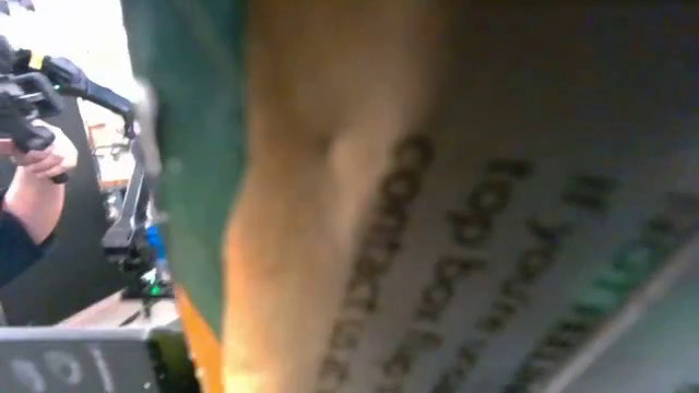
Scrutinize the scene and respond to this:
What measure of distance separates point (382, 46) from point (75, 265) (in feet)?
9.778

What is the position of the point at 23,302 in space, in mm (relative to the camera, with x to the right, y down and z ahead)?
(-1938, 607, 2058)

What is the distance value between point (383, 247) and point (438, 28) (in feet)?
0.091

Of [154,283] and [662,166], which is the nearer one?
[662,166]

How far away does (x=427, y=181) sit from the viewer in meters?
0.045

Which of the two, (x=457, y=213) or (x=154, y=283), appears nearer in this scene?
(x=457, y=213)

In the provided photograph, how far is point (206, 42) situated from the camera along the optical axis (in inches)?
1.67

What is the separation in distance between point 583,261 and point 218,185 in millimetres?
51

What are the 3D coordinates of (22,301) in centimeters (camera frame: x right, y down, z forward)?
(-193.8, 59.9, 205.2)

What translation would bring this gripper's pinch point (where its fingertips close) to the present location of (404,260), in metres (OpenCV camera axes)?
(-0.003, -0.010, -0.060)

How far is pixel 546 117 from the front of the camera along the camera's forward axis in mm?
41

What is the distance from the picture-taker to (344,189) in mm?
47

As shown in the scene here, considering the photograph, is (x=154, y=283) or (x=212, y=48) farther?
(x=154, y=283)

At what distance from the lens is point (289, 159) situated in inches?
1.86

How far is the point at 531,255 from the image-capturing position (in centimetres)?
4.8

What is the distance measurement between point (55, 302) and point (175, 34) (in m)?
2.963

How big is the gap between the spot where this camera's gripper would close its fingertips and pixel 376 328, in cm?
5.7

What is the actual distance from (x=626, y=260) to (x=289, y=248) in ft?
0.149

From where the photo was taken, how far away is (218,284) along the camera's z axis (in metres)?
0.055

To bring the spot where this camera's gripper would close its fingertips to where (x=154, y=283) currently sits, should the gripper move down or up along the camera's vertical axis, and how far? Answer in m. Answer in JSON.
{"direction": "down", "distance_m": 0.179}

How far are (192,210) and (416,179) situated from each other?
0.105 feet

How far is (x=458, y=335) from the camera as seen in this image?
2.08 inches

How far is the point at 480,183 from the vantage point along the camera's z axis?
1.75 inches

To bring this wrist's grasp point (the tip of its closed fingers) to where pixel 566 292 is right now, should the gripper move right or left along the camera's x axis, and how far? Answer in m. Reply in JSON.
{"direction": "right", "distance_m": 0.020}

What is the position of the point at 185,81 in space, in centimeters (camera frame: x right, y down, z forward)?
(-2.1, -1.5, 4.5)
